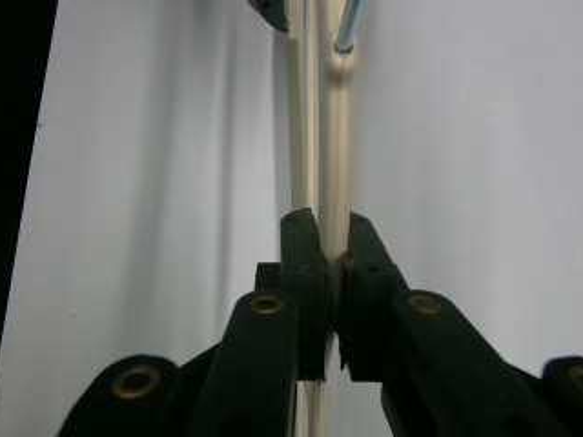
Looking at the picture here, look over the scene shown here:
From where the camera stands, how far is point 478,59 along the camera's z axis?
226mm

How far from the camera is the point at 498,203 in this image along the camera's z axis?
0.704 ft

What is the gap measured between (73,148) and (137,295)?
7.8 cm

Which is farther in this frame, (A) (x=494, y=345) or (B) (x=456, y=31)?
(B) (x=456, y=31)

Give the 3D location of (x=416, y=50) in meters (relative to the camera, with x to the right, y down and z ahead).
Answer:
(0.070, -0.094, 0.221)

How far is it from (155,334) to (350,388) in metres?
0.096

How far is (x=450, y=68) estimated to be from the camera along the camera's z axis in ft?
0.731

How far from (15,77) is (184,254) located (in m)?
0.158

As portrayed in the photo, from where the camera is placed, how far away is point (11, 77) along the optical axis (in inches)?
9.10

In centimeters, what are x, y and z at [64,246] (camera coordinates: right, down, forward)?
(-10.6, 1.3, 18.3)

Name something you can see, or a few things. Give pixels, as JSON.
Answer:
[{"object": "cable", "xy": [337, 137]}, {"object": "zip tie", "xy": [296, 128]}]

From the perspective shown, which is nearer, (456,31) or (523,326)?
(523,326)

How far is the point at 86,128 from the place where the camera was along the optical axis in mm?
191

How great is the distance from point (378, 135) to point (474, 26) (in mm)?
92

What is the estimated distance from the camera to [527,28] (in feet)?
0.766

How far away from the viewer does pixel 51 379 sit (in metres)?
0.174

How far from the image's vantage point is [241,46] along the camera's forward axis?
0.208 m
